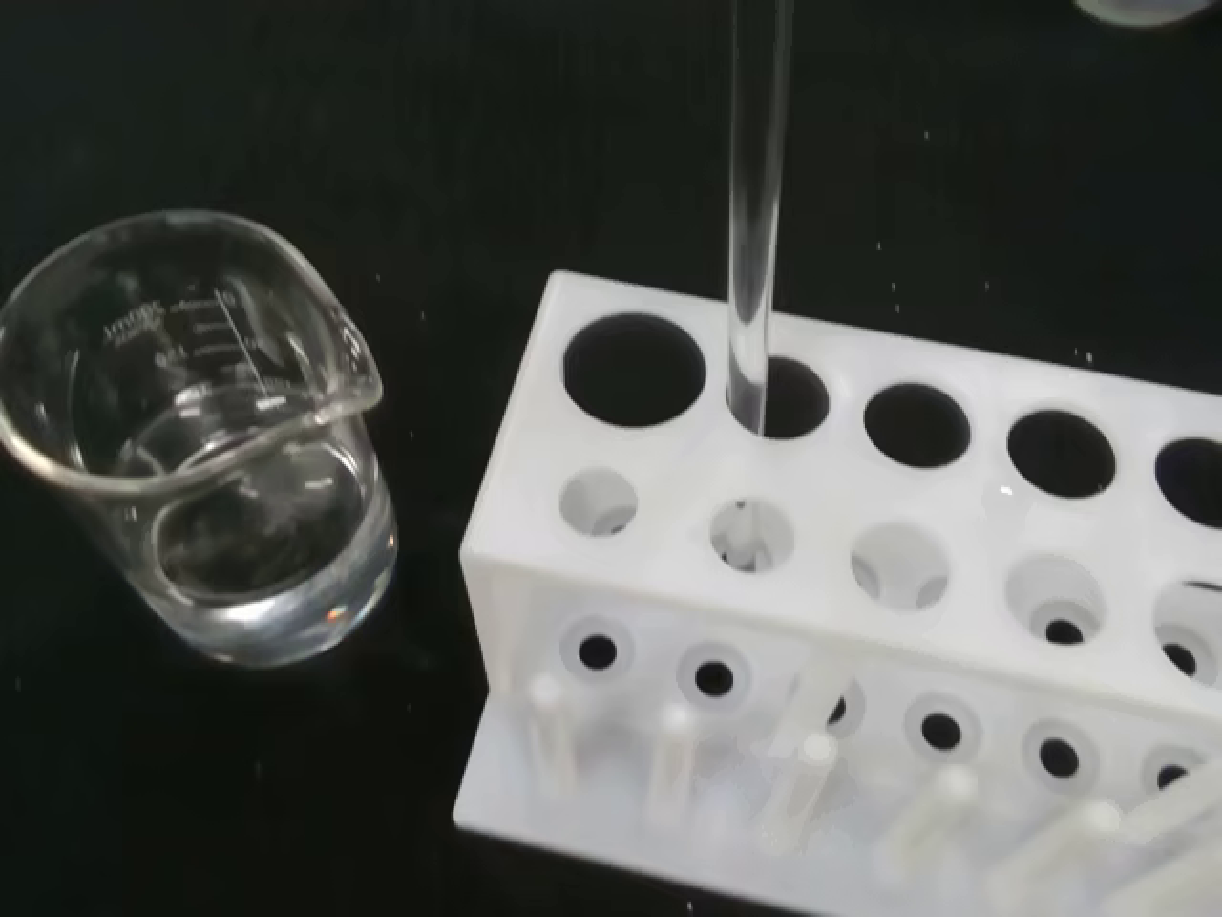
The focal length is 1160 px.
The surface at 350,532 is 4.1 centimetres above the work surface.
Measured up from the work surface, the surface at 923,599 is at 8.2 centimetres.
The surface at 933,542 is 8.8 centimetres above the work surface.
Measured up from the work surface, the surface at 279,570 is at 4.7 centimetres.
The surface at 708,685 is 0.0 centimetres above the work surface.
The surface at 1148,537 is 8.8 centimetres above the work surface.
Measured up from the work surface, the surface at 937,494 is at 8.8 centimetres.
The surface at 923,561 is 8.3 centimetres above the work surface.
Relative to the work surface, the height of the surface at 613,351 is 7.9 centimetres.
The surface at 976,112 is 0.0 centimetres above the work surface.
